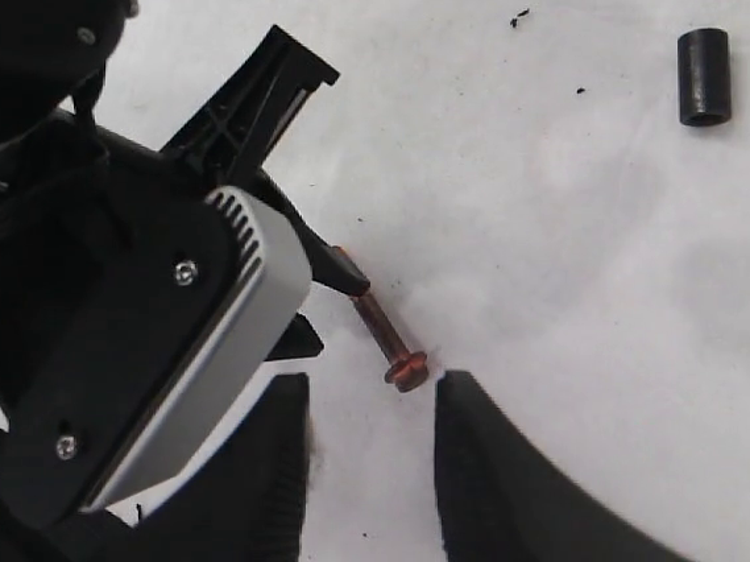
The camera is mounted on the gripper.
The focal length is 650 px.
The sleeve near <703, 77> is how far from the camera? roughly 0.233 m
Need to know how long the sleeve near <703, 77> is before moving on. roughly 0.035 m
